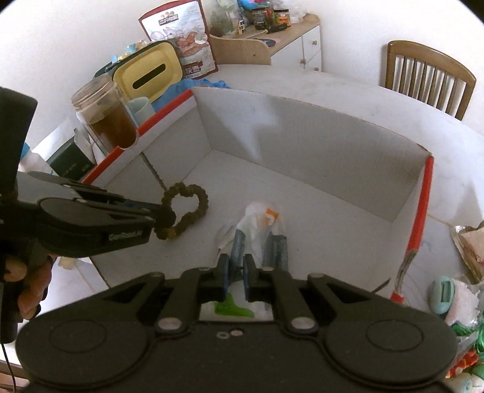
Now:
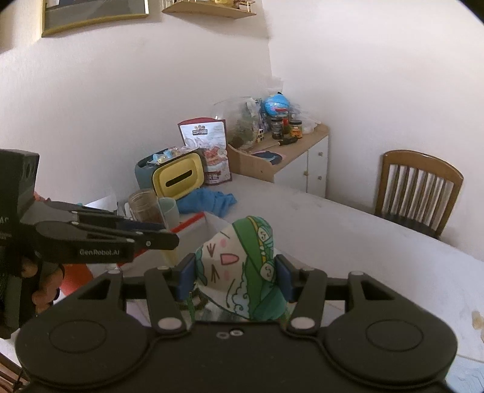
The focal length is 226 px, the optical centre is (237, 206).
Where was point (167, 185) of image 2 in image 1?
[135, 87]
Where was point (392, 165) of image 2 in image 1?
[398, 56]
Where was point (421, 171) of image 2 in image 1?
[429, 66]
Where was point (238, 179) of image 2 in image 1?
[226, 68]
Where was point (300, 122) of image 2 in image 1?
[287, 10]
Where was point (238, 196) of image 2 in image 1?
[232, 83]
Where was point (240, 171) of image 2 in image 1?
[226, 60]
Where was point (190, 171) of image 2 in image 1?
[162, 65]
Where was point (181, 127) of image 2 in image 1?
[144, 21]
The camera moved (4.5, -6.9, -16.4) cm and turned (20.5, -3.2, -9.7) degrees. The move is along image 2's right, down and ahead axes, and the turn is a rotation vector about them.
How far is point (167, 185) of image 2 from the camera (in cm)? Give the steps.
Same point in image 1: (135, 87)
Lens distortion: too large to triangulate
Depth by eye ≈ 65.5 cm
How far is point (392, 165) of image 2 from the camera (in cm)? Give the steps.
Same point in image 1: (398, 56)
Lens distortion: too large to triangulate
Depth by eye ≈ 90.4 cm
